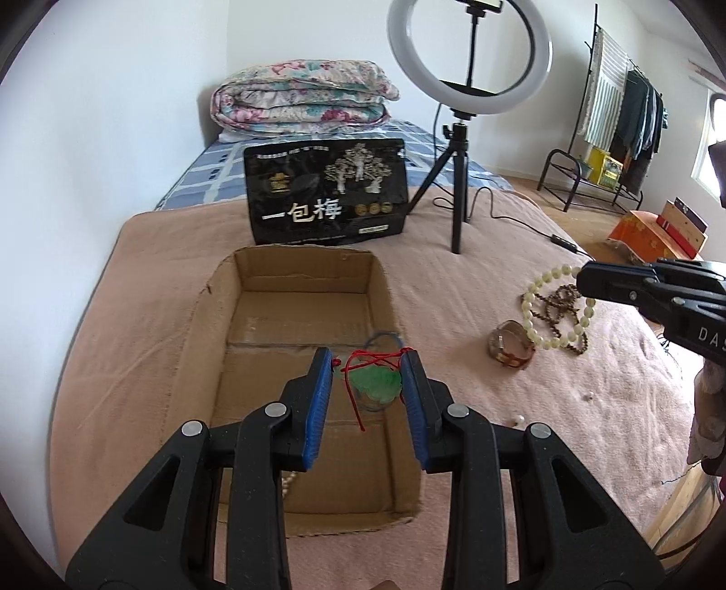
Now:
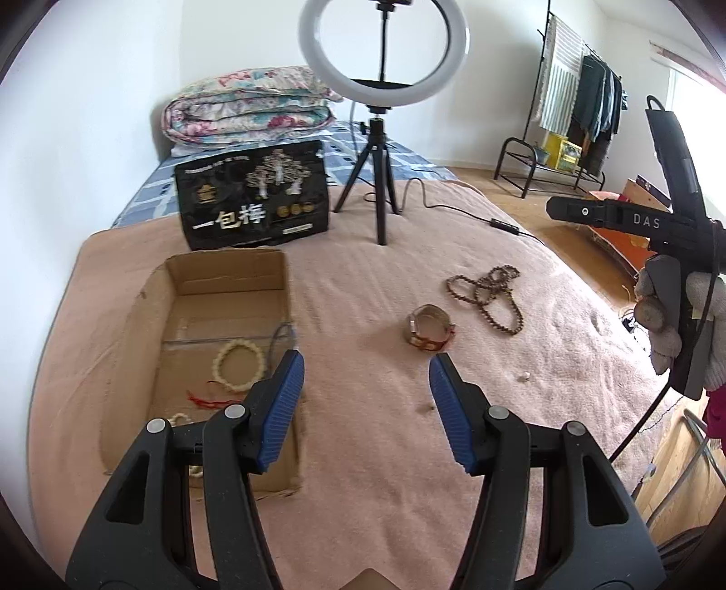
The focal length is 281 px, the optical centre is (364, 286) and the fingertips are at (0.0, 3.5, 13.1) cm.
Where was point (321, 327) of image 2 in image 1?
[407, 338]
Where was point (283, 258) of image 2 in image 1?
[375, 262]
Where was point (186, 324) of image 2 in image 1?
[255, 324]
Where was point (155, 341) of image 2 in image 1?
[220, 341]
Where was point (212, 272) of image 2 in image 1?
[287, 268]
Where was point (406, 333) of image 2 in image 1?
[490, 348]
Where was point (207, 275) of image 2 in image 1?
[281, 272]
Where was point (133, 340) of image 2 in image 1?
[197, 339]
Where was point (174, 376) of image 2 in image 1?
[240, 383]
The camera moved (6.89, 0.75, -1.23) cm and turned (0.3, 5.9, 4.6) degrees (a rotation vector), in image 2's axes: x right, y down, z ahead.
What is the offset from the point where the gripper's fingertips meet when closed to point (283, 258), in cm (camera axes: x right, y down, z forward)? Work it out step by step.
Same point in image 1: (375, 262)
Lens distortion: small
Without the rotation = (375, 262) rotated by (-0.3, -5.9, -4.6) degrees = (344, 264)
Shift in x = 344 - 283 = 61 px
Pixels from centre = 344 - 364 = -20 px
Depth = (focal length * move right - pixels from centre * move ahead) / shift = (281 * 6.89 - (-20) * (-1.23)) / 61 = (1936.09 - 24.6) / 61 = 1911.49 / 61 = 31.3 cm
Right of the camera: about -9.3 cm
Down from the camera: about -3.2 cm
From the fingertips = (right, down, depth) - fingertips = (-9.3, -3.2, 31.3) - (0.0, 3.5, 13.1) = (-9.3, -6.7, 18.2) cm
Between the fingers? no
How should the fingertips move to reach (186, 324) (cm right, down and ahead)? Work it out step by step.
Same point in image 1: (255, 324)
Lens distortion: too large to triangulate
Depth: about 28.0 cm
Right of the camera: about -21.0 cm
Down from the camera: about 4.5 cm
From the fingertips = (right, down, depth) - fingertips = (-21.0, 4.5, 28.0) - (0.0, 3.5, 13.1) = (-21.0, 1.0, 14.9) cm
Between the fingers? no
